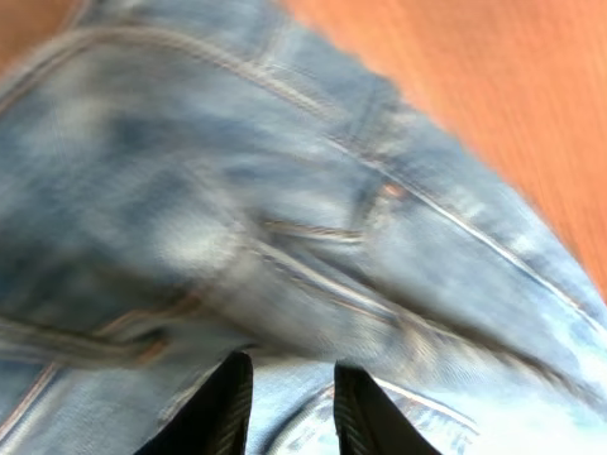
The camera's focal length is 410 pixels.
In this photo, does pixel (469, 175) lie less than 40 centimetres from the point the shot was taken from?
Yep.
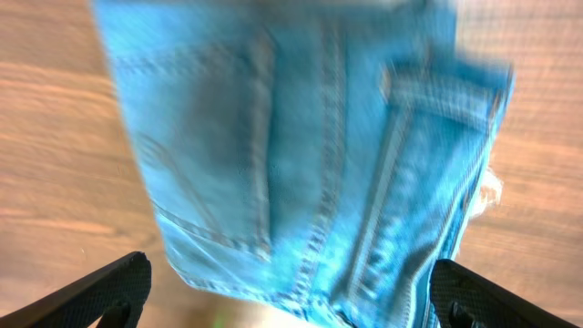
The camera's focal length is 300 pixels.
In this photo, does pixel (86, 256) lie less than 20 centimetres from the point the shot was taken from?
Nope.
